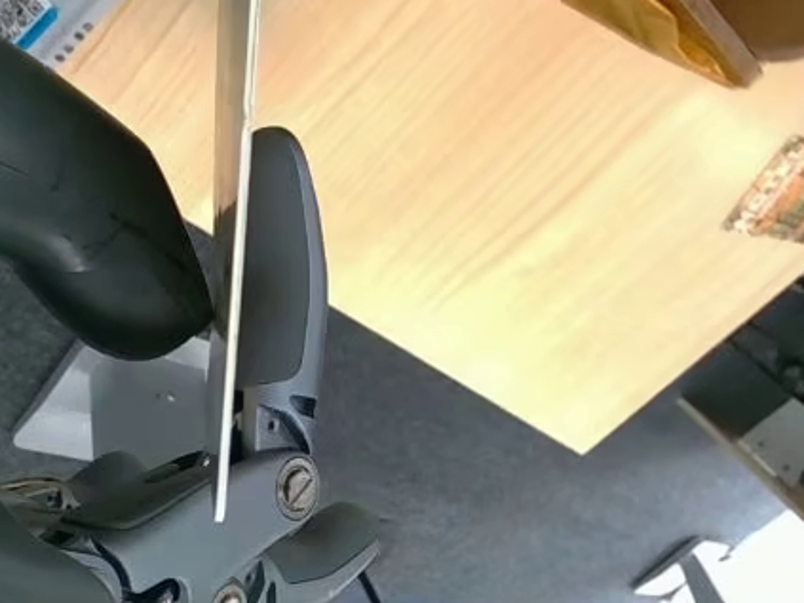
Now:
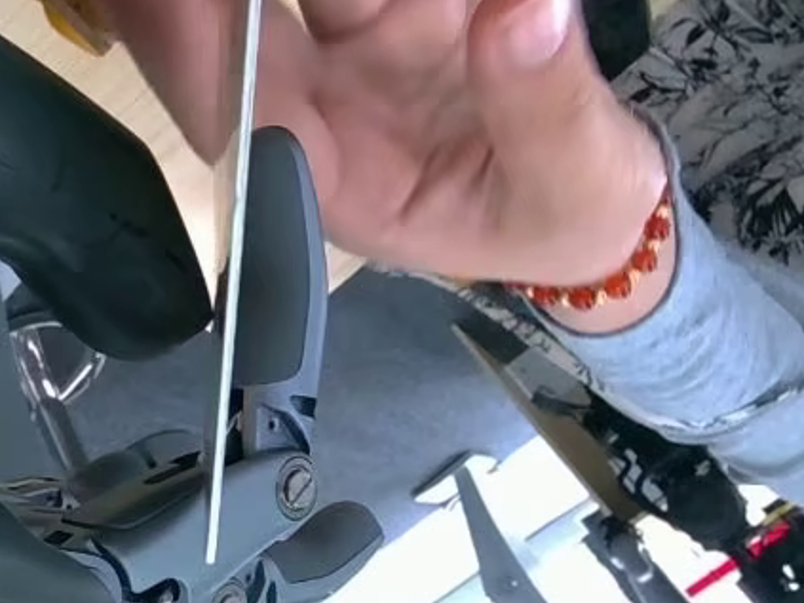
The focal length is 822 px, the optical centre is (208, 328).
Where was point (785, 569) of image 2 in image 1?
out of view
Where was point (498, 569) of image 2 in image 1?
out of view
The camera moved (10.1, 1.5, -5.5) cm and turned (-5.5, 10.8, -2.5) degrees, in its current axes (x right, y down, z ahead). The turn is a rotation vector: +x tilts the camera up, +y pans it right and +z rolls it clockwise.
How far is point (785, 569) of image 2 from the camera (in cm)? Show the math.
In image 1: out of view, so can't triangulate
Depth by eye ≈ 161.7 cm
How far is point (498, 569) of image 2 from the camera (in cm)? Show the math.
In image 1: out of view, so can't triangulate
Depth by eye ≈ 358.5 cm
